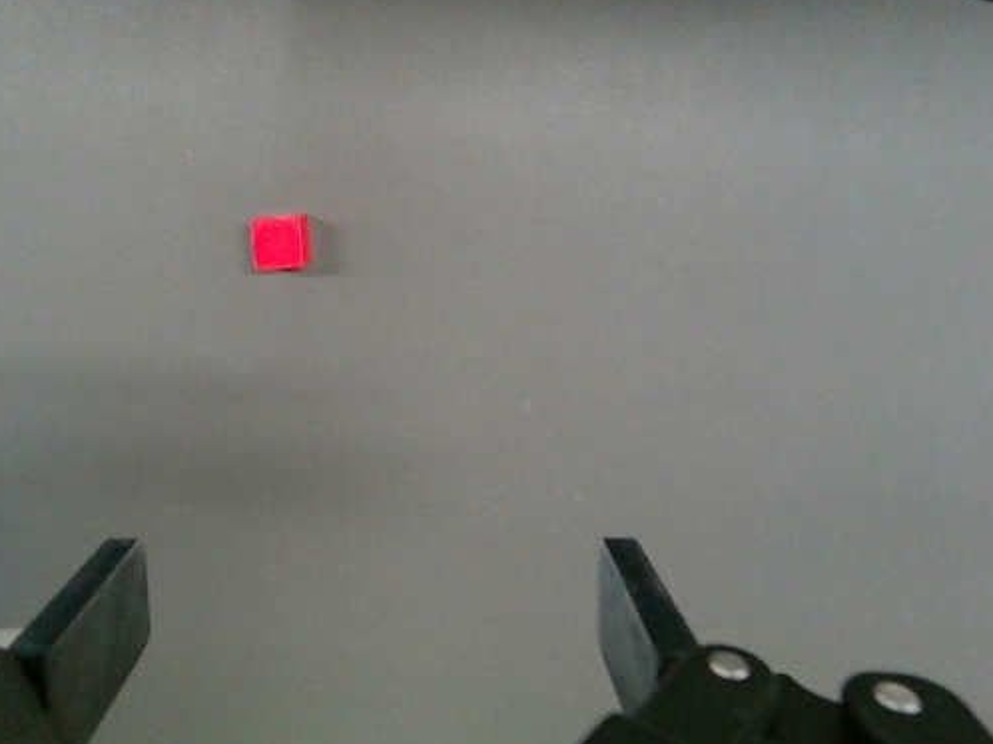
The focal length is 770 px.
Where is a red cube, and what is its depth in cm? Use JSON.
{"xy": [280, 238], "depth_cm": 55.5}
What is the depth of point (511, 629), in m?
0.630
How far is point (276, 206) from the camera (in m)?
0.580
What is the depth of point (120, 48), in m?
0.565
